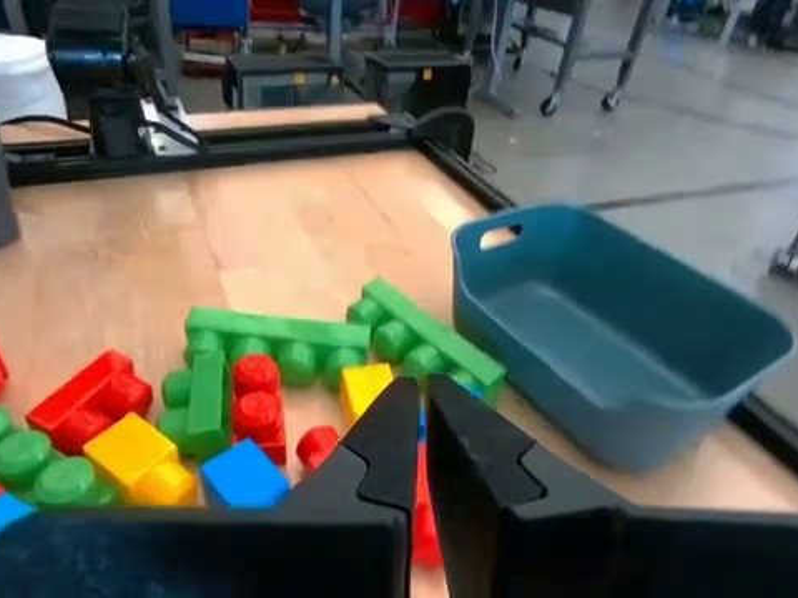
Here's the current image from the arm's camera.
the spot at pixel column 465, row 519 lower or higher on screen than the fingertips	lower
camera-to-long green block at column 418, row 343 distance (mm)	379
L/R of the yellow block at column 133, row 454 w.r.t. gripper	left
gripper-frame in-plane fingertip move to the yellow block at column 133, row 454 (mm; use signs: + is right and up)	[-133, -116]
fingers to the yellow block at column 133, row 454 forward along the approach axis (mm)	138
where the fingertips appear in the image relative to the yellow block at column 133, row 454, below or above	above
